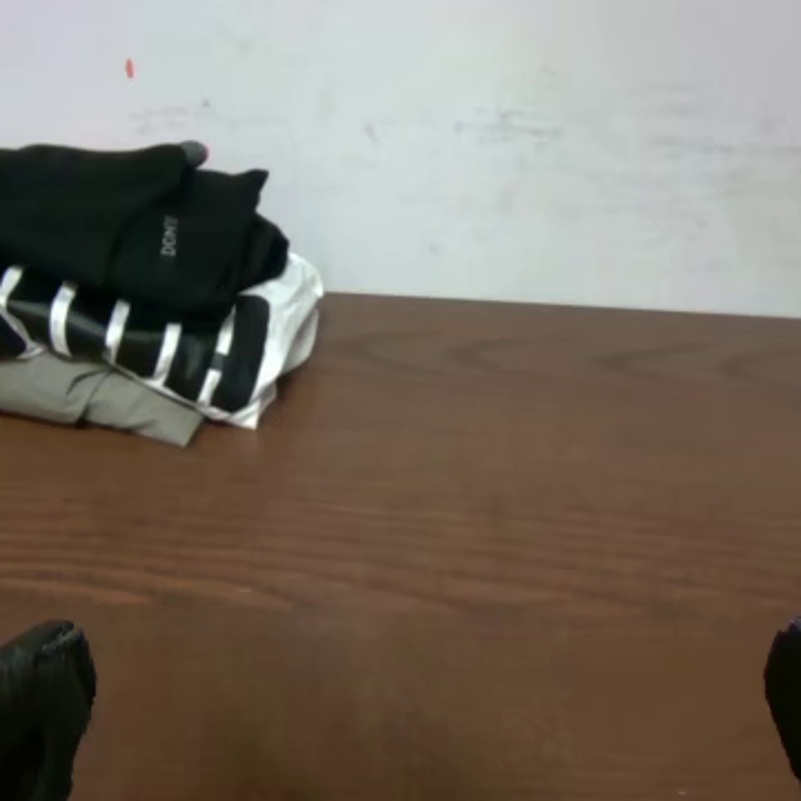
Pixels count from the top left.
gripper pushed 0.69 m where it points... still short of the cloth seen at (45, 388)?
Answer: Nope
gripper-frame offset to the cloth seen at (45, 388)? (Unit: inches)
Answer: It's 8.5 in to the left, 3.8 in down and 11.4 in forward.
